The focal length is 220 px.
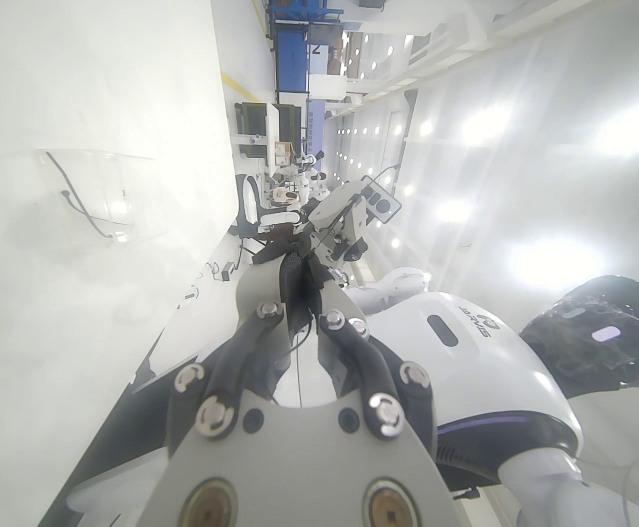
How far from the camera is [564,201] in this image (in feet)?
10.037

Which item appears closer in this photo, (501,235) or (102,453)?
(102,453)

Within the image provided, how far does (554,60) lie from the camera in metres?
3.070

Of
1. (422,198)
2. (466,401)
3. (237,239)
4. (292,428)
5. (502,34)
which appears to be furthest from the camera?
(422,198)

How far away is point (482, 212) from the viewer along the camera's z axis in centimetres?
402.6

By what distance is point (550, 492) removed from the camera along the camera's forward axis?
0.271 m

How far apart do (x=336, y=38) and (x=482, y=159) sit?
3.772m

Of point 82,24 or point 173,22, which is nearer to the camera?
point 82,24

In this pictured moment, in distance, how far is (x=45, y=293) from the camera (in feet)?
0.651

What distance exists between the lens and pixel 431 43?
14.140 feet

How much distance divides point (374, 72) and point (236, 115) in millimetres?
4916

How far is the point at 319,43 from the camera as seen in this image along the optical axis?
461.8cm

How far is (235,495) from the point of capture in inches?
1.82

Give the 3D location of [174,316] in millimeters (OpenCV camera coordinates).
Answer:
(-946, 391, 1591)

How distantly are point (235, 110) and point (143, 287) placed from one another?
3309mm

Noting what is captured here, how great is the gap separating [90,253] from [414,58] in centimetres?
676.2

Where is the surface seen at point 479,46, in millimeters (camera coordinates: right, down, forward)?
(2911, -3629, 3753)
